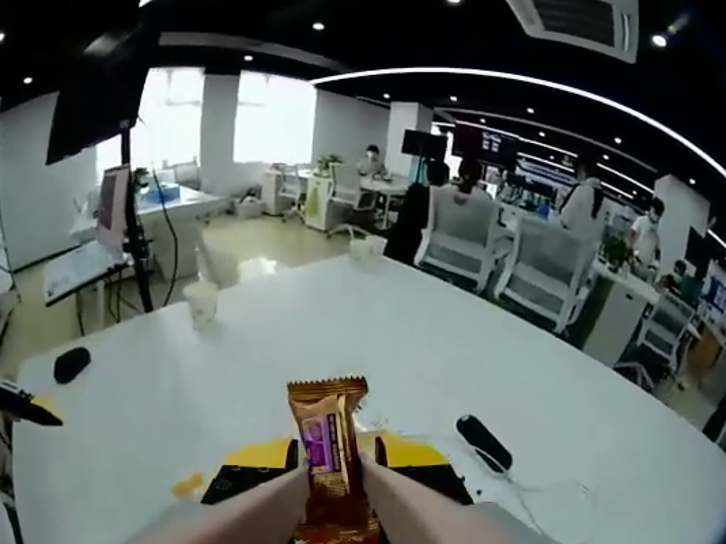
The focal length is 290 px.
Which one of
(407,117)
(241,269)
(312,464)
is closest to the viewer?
(312,464)

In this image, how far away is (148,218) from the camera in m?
1.521

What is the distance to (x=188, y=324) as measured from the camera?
20.82 inches

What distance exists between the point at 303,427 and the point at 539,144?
680.4 cm

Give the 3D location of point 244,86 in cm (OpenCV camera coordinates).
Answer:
(-186.8, -318.0, 378.7)

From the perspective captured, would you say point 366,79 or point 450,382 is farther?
point 366,79

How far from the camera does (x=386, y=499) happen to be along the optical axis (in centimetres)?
6.5

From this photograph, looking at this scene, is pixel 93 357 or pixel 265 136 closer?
pixel 93 357

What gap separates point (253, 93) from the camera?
3.964 meters

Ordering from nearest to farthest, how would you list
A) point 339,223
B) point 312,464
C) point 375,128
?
point 312,464 → point 339,223 → point 375,128

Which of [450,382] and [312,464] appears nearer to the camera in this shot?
[312,464]

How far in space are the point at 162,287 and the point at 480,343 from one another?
2.456 meters

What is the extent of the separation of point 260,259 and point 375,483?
299.3 centimetres

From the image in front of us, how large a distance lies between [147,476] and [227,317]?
393mm

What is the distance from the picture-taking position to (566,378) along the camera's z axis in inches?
20.54

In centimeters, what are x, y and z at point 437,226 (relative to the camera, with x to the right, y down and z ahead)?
(48.1, -30.0, 181.6)

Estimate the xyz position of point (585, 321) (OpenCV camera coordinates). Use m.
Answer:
(1.883, 0.347, 1.863)

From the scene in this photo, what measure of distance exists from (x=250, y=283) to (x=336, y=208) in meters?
3.204

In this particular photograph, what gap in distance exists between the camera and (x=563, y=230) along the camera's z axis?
1.218 metres

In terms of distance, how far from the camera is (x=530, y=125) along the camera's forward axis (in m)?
4.620

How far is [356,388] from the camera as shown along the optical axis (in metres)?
0.127

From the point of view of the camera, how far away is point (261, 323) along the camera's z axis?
1.896 ft

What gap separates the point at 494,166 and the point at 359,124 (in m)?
4.352
